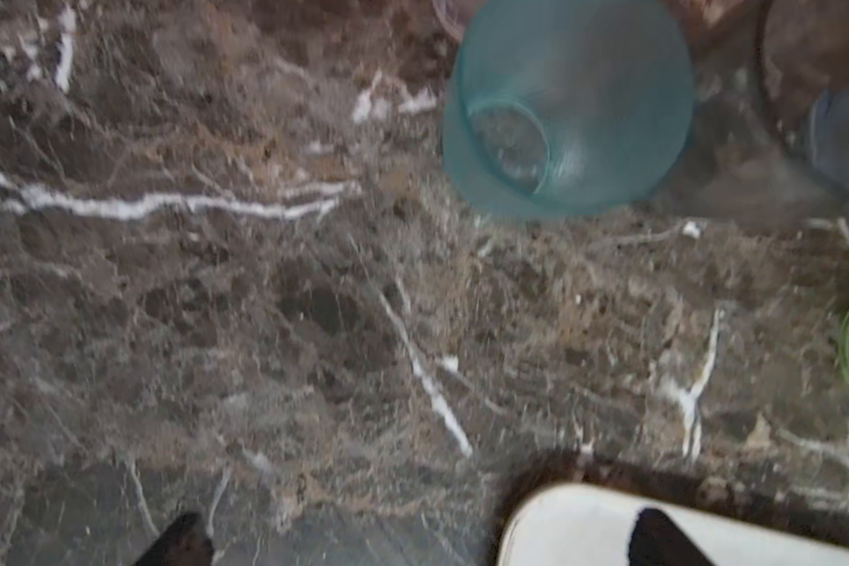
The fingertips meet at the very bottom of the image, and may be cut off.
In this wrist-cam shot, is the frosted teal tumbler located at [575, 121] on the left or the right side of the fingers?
Easy: right.

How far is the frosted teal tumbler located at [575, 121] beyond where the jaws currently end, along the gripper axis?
12.3 centimetres along the approach axis.

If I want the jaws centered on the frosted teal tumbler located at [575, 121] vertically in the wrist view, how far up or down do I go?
Shift 2.3 centimetres up to line up.

